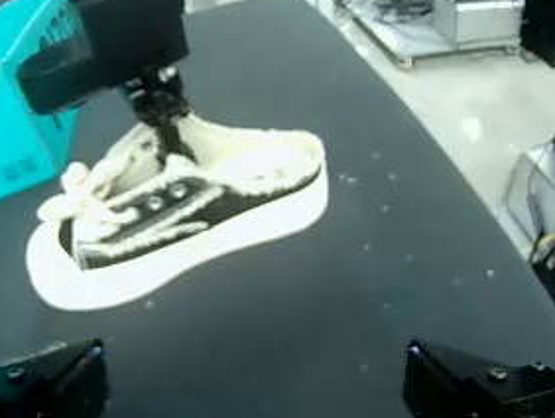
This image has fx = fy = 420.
Prompt: Pick the farther one: the spot at pixel 516,24 or the spot at pixel 345,310.
Response: the spot at pixel 516,24

Prompt: In terms of distance from the camera, does the spot at pixel 374,373 exceed the spot at pixel 520,77? Write 1 for yes and 0 for no.
Response: 0

Prompt: Estimate the distance between the camera and the spot at pixel 506,300.
Response: 0.267 m

Prompt: dist the spot at pixel 516,24 to the spot at pixel 400,140?
Response: 1.979 m

Prompt: The spot at pixel 83,99 — depth?
Response: 0.234 m

Prompt: How far apart, point to point, are the spot at pixel 506,300 and the spot at pixel 520,77?
Response: 1.914 m

Prompt: How far away from the viewer does the spot at pixel 400,140 sit?
Response: 0.397 m

